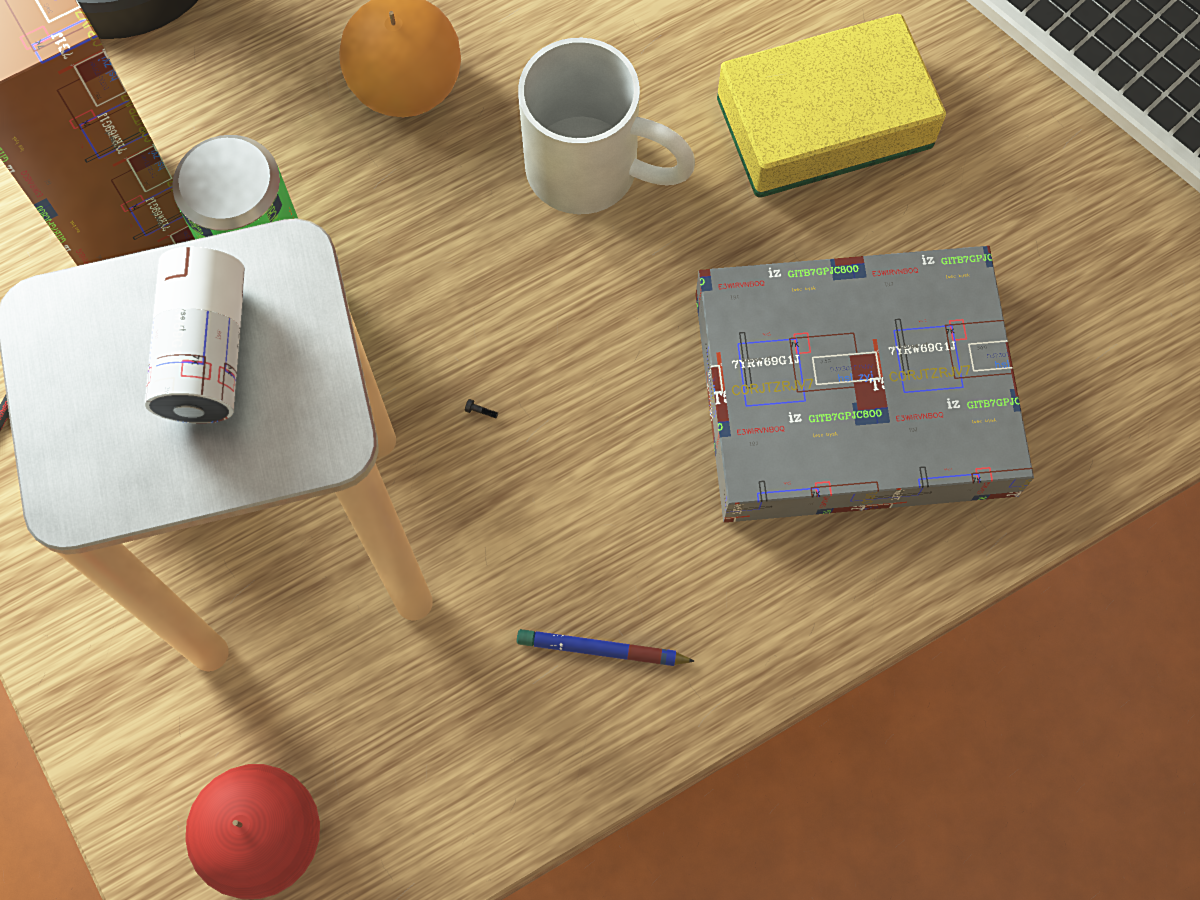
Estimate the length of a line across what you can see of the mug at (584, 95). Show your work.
True size ≈ 9.8 cm
Endpoints: (565, 39), (621, 198)
Size in the image = √((621 − 565)² + (198 − 39)²) = 169 px
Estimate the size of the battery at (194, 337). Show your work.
True size ≈ 6.8 cm
Endpoints: (187, 422), (202, 247)
Size in the image = √((202 − 187)² + (422 − 247)²) = 176 px
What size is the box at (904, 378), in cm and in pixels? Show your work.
True size ≈ 16.5 cm
Endpoints: (708, 396), (1012, 369)
Size in the image = √((1012 − 708)² + (396 − 369)²) = 305 px
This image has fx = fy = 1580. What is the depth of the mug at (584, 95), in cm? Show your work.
Depth = focal length × true size / size in the image = 1580 × 9.8 / 169 = 91.6 cm
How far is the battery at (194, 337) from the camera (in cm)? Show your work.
Depth = focal length × true size / size in the image = 1580 × 6.8 / 176 = 61.0 cm
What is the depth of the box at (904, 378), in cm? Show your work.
Depth = focal length × true size / size in the image = 1580 × 16.5 / 305 = 85.5 cm
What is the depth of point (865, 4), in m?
0.968
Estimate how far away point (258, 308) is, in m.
0.635
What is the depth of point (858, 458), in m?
0.835
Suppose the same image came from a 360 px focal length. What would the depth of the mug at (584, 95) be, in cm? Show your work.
Depth = focal length × true size / size in the image = 360 × 9.8 / 169 = 20.9 cm
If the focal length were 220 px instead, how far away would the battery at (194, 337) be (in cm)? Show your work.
Depth = focal length × true size / size in the image = 220 × 6.8 / 176 = 8.5 cm
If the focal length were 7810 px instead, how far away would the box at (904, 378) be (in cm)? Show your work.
Depth = focal length × true size / size in the image = 7810 × 16.5 / 305 = 422.5 cm
